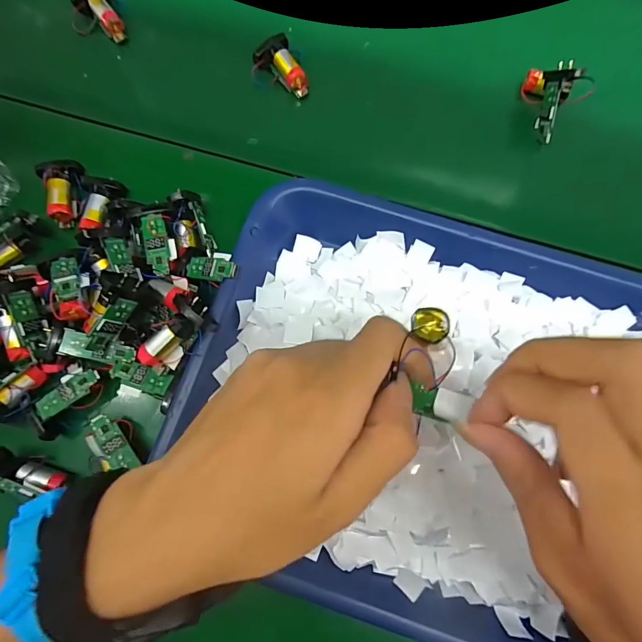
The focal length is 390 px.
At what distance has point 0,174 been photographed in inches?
11.58

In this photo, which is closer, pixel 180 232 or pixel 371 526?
pixel 371 526

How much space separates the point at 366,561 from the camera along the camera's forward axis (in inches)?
9.24

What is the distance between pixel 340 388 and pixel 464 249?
17.9cm

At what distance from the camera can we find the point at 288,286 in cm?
28.1

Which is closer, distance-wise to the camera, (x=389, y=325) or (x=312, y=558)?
(x=389, y=325)

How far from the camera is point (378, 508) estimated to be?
0.791ft

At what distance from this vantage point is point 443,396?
0.17 meters

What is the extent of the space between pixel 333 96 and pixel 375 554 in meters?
0.45

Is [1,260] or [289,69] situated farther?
[289,69]

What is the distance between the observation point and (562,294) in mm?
276

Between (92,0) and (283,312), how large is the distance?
319 millimetres

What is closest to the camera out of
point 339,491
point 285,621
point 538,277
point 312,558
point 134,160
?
point 339,491

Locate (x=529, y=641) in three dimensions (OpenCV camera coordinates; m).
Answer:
(0.116, 0.179, 0.218)

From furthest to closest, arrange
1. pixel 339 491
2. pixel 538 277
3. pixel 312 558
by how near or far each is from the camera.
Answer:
pixel 538 277 → pixel 312 558 → pixel 339 491

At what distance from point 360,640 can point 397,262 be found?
0.953 feet

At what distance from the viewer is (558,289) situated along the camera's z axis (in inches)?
10.85

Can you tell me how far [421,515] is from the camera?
242mm

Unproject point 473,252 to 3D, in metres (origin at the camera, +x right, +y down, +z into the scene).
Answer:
(0.106, -0.048, 0.272)

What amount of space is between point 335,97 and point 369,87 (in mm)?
40

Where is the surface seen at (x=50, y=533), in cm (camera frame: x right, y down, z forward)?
(-11.3, 8.9, 16.4)

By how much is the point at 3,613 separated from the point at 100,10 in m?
0.43

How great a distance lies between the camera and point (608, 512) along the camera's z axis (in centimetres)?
11.4
